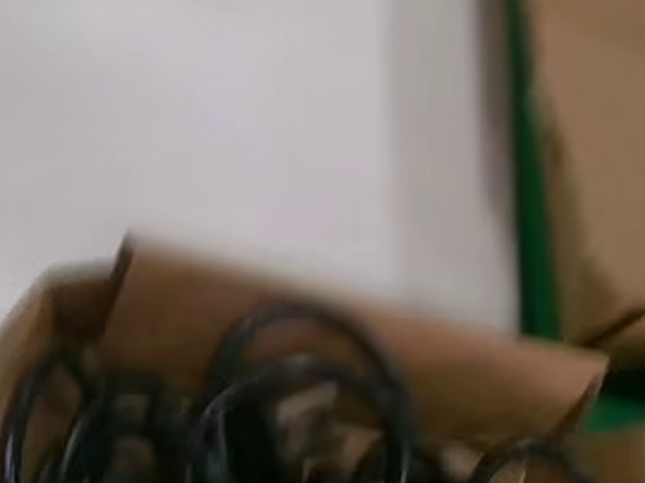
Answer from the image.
What is the distance between the camera and the surface at [572, 249]? A rough figure will do.
=> 375 millimeters
How much distance separates the camera from the surface at [338, 3]? A rough figure will do.
=> 441 millimeters
Find the distance between the surface at [244, 453] and the camera. A rough figure will do.
=> 288 millimeters
Check whether the distance from the camera to the surface at [500, 393] is below 700 millimeters. Yes or no?
=> yes
How much is the distance from the surface at [244, 453] to the surface at [371, 84]? A rough figure will do.
=> 199 millimeters
Depth-wise, which is further back, the surface at [433, 350] or the surface at [371, 84]?
=> the surface at [371, 84]
